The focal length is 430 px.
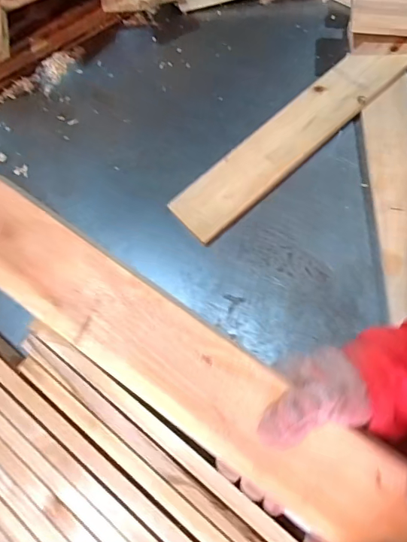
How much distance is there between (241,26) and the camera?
0.687 m

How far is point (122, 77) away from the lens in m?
0.690

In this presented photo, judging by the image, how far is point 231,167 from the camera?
0.588 metres

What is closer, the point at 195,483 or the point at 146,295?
the point at 146,295

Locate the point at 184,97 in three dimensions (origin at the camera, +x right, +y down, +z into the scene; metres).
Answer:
(-0.030, -0.279, 0.660)

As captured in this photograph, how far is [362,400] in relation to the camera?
313 millimetres

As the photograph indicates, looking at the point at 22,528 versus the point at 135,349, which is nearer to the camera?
the point at 135,349

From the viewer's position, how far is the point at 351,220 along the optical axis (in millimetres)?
561

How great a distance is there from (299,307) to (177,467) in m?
0.220

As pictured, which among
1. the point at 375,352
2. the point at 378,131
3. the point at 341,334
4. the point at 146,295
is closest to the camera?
the point at 375,352

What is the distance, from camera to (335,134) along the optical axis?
58.6 centimetres

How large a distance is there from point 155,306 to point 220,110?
0.403 meters

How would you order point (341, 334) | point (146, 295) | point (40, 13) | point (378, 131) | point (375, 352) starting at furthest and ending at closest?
point (40, 13)
point (378, 131)
point (341, 334)
point (146, 295)
point (375, 352)

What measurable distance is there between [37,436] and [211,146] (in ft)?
1.361

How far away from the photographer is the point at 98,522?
16.98 inches

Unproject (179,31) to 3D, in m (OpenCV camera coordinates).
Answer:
(-0.043, -0.424, 0.713)

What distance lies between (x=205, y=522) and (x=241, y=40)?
662mm

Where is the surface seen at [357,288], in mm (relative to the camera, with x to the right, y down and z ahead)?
(194, 20, 533)

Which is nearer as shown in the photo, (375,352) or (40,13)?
(375,352)

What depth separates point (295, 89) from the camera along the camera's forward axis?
635 mm

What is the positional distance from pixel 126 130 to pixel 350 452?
1.719ft

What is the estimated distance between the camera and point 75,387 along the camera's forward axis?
46.9cm

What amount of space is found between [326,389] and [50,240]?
9.85 inches
